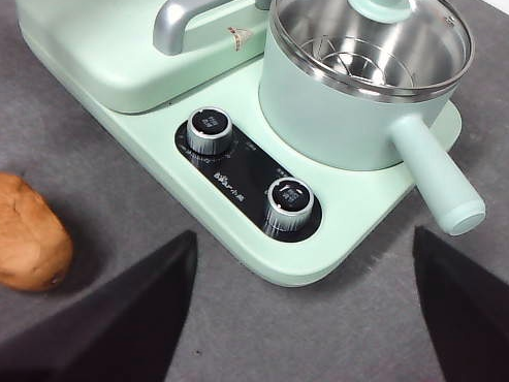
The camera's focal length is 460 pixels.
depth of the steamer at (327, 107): 32.6 centimeters.
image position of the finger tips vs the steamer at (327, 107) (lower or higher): Lower.
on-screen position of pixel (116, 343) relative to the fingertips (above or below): Below.
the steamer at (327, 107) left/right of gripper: Right.
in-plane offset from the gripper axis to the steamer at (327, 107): Right 1.6 centimeters, down 3.0 centimeters.
